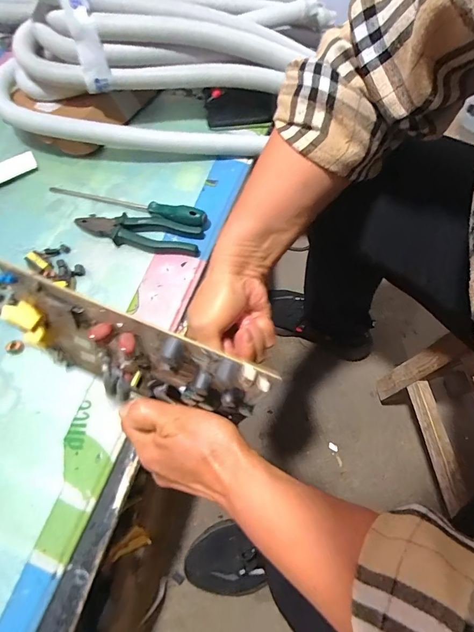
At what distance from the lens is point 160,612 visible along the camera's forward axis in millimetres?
577

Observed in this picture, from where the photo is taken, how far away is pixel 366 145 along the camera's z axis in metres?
0.293

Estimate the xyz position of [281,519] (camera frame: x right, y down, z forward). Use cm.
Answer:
(2.8, 12.5, 21.7)

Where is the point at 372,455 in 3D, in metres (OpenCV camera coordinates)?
(0.253, 0.261, 0.657)

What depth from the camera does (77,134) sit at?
1.859 ft

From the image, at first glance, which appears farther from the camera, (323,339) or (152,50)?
(323,339)

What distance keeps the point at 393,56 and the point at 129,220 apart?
0.399 m

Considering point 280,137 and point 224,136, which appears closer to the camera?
point 280,137

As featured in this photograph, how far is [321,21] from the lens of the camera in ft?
2.349

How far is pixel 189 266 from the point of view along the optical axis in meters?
0.521

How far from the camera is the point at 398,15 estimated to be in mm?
235

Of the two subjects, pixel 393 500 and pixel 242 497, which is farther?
pixel 393 500

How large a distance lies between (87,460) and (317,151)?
41.2cm

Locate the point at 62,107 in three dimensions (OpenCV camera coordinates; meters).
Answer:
(-0.306, -0.365, 0.620)

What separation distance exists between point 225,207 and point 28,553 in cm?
51.1

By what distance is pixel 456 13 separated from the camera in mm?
199

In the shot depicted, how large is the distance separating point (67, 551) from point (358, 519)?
0.338 metres

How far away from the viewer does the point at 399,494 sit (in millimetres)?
619

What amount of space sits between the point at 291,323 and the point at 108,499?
0.462m

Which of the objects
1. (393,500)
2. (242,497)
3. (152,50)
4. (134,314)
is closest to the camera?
(242,497)

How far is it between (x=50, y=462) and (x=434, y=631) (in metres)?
0.408

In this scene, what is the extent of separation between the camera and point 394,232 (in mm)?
364

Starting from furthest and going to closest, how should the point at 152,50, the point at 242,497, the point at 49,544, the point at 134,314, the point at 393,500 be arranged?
1. the point at 393,500
2. the point at 152,50
3. the point at 134,314
4. the point at 49,544
5. the point at 242,497
